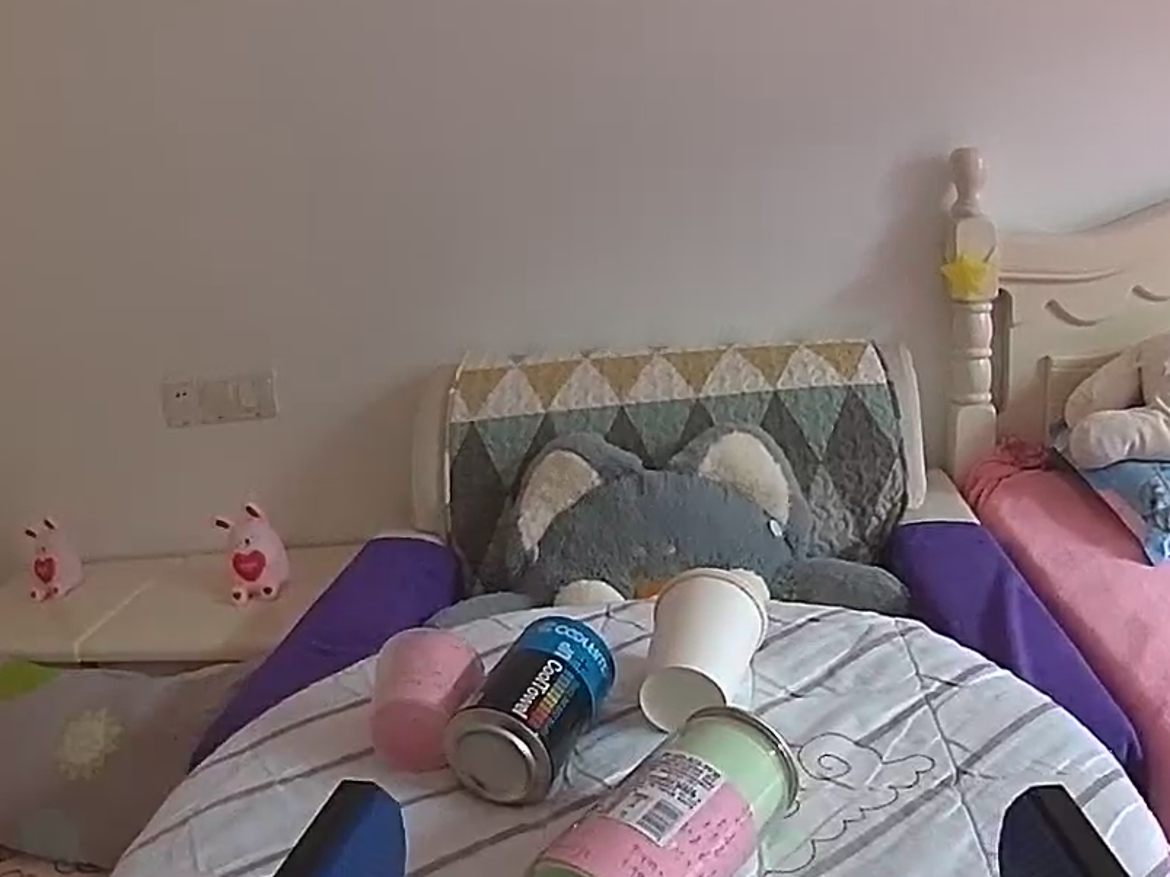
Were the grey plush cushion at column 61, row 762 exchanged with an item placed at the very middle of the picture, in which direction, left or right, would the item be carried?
left

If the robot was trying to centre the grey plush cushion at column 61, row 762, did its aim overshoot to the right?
yes

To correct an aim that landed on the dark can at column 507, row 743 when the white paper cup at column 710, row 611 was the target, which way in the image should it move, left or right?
right

